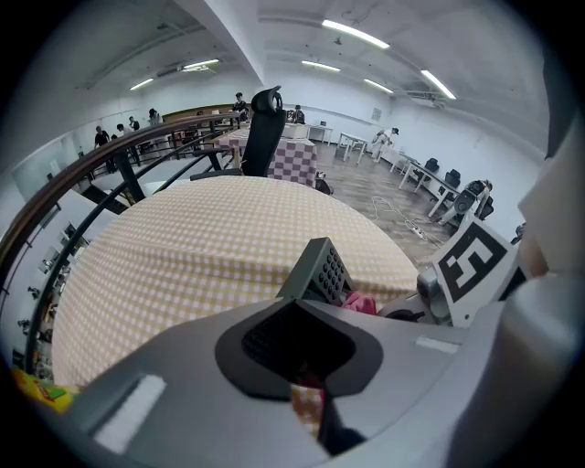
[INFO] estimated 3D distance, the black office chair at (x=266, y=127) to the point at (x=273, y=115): 4 in
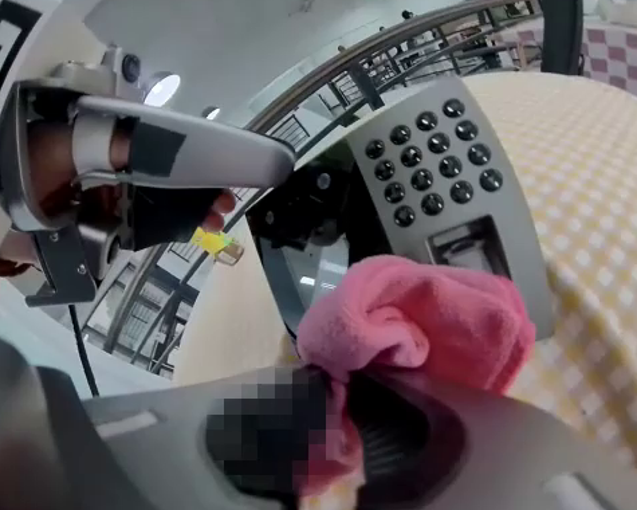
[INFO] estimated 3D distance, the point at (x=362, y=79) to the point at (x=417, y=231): 42 in
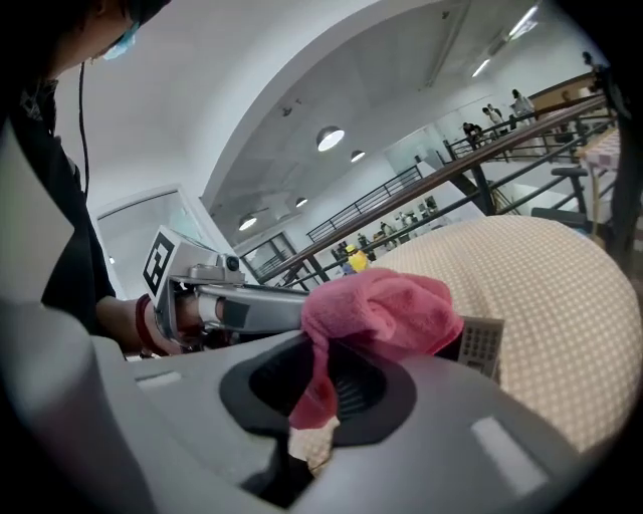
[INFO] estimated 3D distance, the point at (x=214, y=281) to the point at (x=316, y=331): 5 in
